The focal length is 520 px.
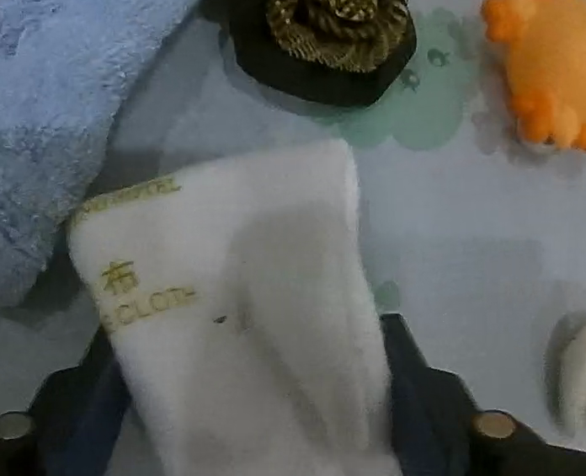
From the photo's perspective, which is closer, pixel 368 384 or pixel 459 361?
pixel 368 384

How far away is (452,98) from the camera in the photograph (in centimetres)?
14.6

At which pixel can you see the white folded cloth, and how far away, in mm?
(248, 294), 98 mm

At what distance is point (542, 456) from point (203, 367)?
0.204 feet

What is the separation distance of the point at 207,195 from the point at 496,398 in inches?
3.92

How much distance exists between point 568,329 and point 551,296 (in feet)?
0.04

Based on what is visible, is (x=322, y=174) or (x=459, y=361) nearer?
(x=322, y=174)

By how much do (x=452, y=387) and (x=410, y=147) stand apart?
72mm

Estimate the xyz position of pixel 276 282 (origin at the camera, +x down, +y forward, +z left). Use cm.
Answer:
(0.8, 9.8, 0.3)

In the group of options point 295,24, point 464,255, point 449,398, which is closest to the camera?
point 449,398

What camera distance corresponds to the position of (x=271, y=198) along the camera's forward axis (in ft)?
0.33

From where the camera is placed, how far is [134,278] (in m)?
0.10

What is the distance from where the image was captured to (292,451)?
0.10 meters

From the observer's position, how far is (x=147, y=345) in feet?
0.31

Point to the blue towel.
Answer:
(4,125)

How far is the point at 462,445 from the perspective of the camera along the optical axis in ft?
0.25

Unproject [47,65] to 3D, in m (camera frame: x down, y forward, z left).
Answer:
(-0.035, 0.094, 0.050)

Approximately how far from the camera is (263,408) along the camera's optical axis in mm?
95

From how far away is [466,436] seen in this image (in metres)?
0.08
